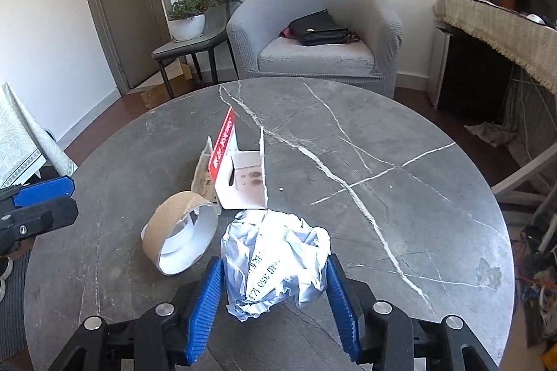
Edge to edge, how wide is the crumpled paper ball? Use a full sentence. Edge to edge, the crumpled paper ball spans 0.048 m.
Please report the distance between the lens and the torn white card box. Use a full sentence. The torn white card box is at a depth of 0.215 m.
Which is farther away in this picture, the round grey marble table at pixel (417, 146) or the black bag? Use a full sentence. Of the round grey marble table and the black bag, the one farther from the camera is the black bag.
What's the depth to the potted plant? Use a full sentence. From where the picture was taken, the potted plant is about 0.996 m away.
